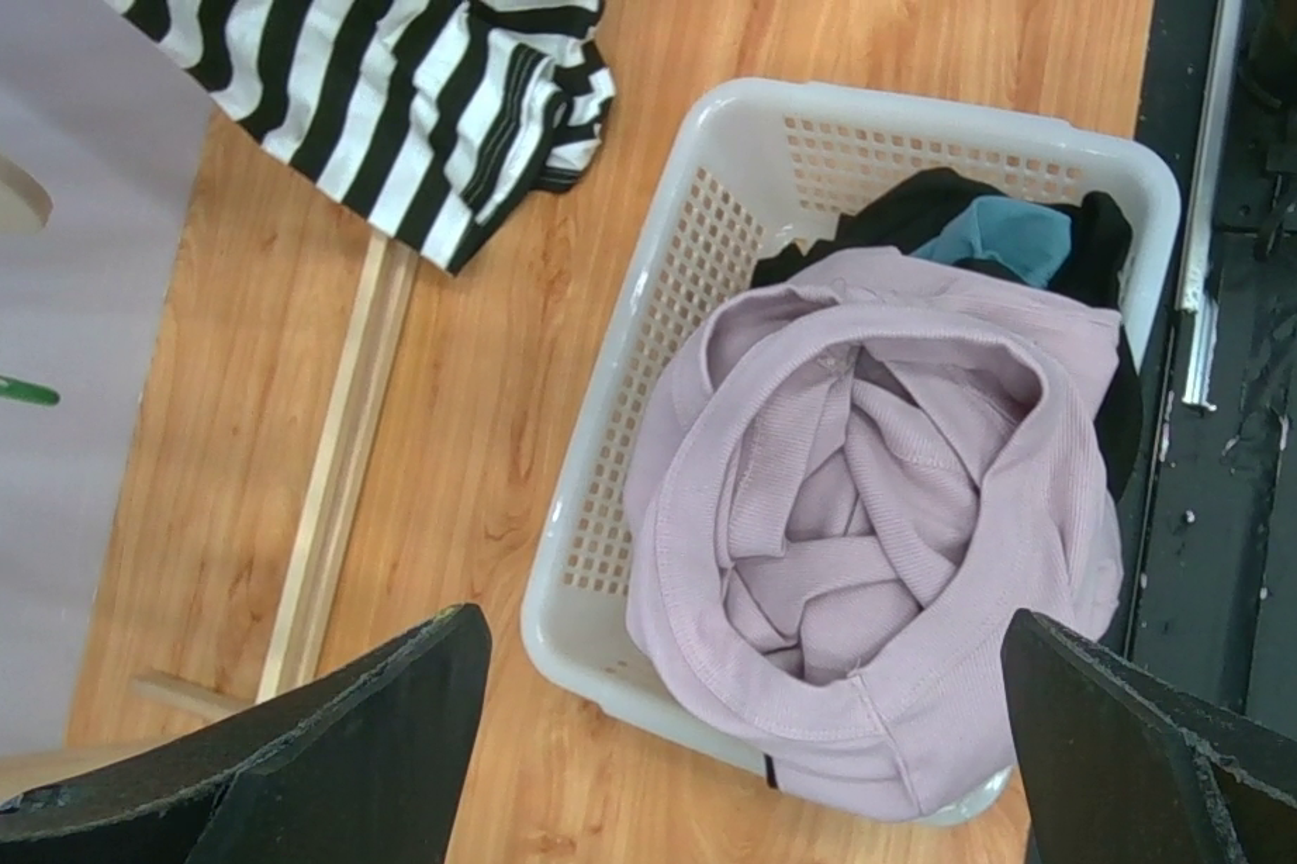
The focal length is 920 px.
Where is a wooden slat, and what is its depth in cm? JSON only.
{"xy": [345, 401], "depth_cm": 62.8}
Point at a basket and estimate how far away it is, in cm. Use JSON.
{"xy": [682, 253], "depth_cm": 52.2}
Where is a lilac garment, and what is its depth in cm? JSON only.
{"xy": [872, 528], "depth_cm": 35.8}
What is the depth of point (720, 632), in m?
0.367
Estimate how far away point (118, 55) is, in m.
0.660
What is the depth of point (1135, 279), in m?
0.437
